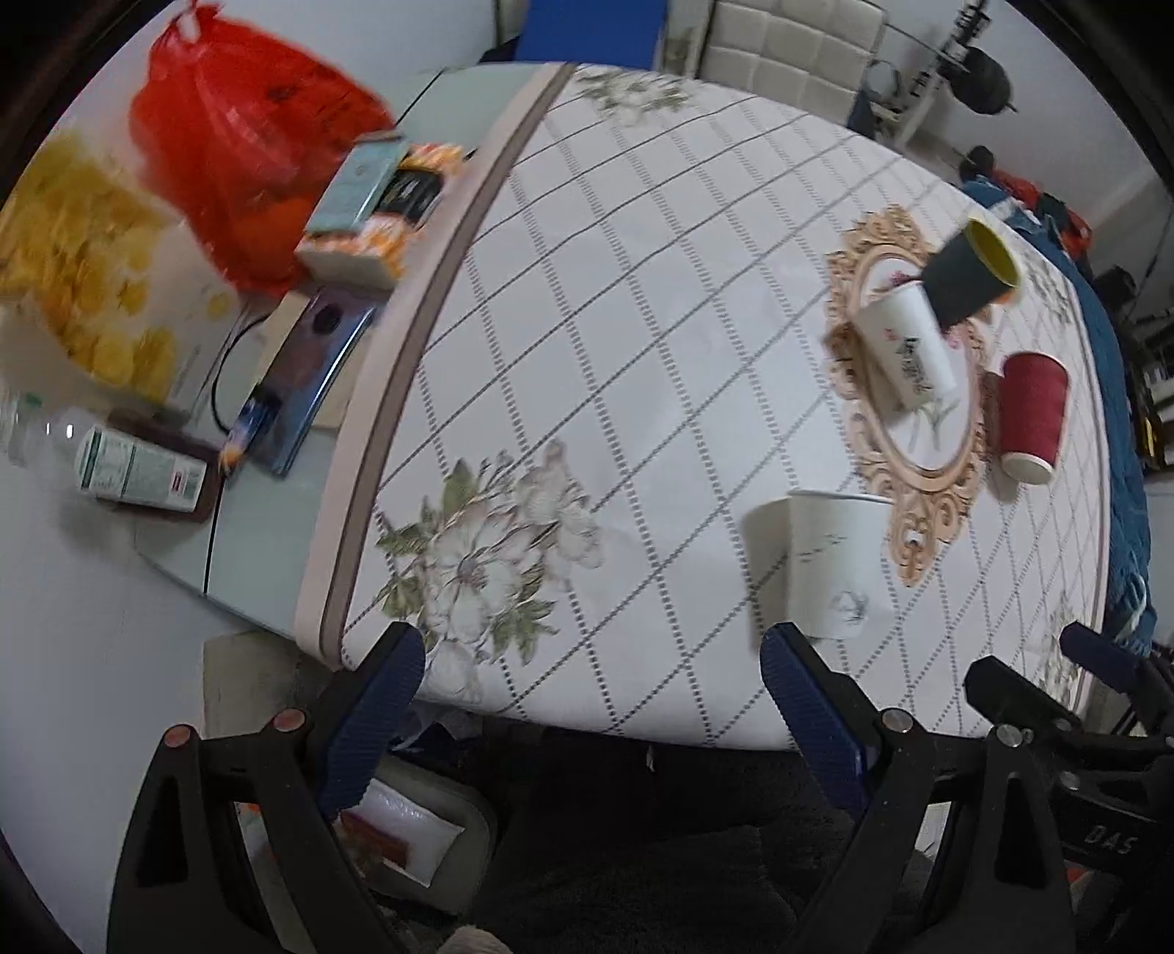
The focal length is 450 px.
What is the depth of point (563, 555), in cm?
28.7
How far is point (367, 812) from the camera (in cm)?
47.8
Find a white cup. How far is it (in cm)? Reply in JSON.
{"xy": [899, 329], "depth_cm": 25.7}
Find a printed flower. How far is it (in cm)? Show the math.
Pixel: (552, 501)
Edges: (532, 523), (587, 498)
Apparent size = √((587 - 532)² + (523 - 498)²) = 60 px
Actual size ≈ 3.9 cm
Depth = focal length · actual size / apparent size = 450 · 3.9 / 60 = 29.2 cm
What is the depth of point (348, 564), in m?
0.28
